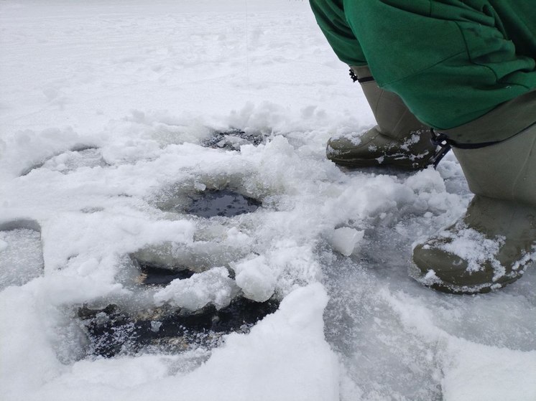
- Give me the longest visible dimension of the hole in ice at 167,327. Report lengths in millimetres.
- 293 mm.
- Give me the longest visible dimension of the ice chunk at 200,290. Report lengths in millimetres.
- 132 mm.
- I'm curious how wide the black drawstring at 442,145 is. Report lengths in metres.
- 0.033 m.
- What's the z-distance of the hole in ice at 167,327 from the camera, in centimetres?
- 76.2 cm.
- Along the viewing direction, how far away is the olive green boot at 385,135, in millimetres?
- 1125 mm.
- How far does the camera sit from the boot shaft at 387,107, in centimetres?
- 107.2 cm.
